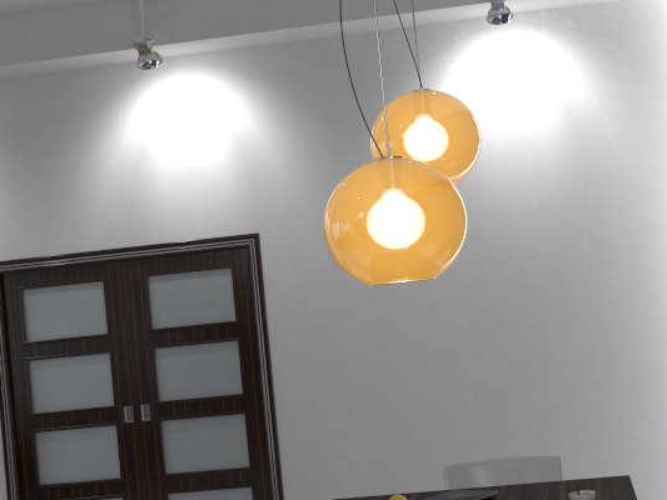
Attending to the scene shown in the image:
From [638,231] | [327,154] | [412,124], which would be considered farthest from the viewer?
[327,154]

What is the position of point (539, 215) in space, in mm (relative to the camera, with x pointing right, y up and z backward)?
(1222, 205, -6504)

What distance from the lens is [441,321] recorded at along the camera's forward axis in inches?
260

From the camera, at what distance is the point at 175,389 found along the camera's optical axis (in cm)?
697

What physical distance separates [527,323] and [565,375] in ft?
1.25

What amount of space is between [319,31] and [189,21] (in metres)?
0.76

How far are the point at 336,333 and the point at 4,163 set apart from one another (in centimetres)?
237

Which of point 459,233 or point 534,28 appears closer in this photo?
point 459,233

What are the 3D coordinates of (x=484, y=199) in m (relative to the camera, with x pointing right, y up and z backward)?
(0.90, 0.30, -6.58)

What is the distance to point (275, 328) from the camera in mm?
6815

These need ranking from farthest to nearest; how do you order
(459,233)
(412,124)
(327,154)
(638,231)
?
(327,154), (638,231), (412,124), (459,233)

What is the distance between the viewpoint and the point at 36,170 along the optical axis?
7193mm

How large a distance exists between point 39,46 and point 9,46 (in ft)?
0.62

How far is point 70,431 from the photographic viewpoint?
7.10 m

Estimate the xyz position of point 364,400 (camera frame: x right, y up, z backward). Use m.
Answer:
(0.19, -0.91, -6.67)

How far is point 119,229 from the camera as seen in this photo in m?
7.06

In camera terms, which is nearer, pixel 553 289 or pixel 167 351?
pixel 553 289

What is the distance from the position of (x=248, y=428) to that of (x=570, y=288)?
2133mm

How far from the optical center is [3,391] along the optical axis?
7162 millimetres

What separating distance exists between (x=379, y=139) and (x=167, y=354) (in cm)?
382

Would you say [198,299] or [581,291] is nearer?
[581,291]

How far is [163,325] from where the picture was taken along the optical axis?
701 centimetres

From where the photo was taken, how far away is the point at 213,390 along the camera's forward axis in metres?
6.92
